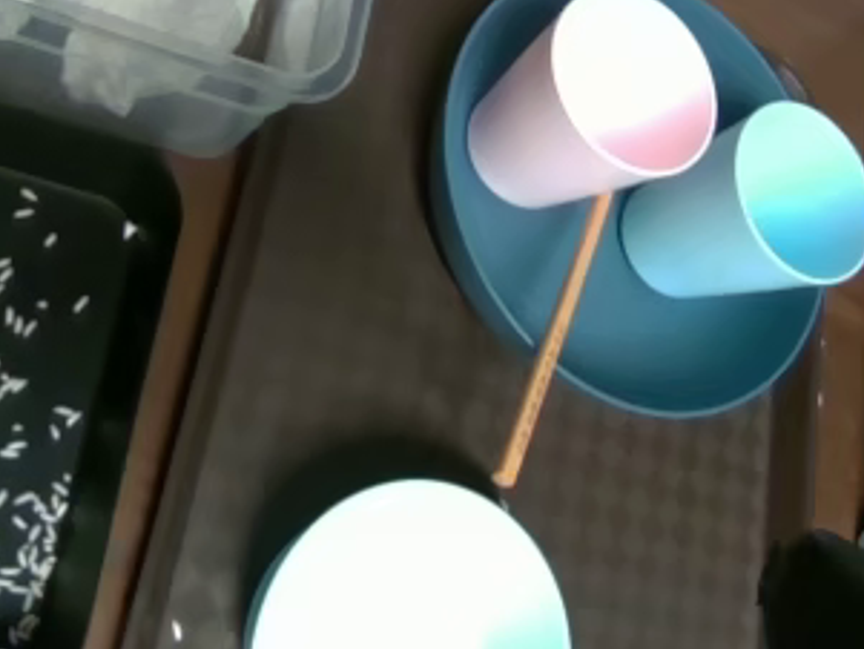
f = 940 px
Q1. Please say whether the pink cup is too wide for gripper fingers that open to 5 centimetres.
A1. yes

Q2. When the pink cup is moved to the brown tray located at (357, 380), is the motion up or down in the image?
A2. down

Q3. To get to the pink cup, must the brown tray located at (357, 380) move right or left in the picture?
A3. right

